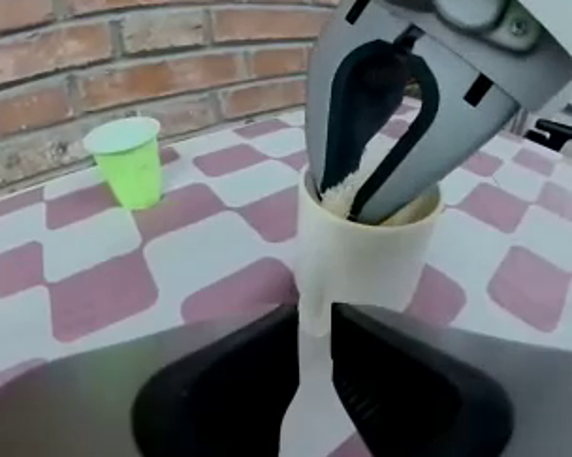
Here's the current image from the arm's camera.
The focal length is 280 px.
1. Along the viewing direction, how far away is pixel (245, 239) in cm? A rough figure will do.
26 cm
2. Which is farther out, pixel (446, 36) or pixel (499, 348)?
Pixel (446, 36)
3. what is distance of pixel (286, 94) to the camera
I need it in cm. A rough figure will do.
47 cm
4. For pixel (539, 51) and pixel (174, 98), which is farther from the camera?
Pixel (174, 98)
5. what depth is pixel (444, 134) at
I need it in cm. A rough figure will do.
10 cm
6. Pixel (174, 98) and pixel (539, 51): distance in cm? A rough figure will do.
41 cm
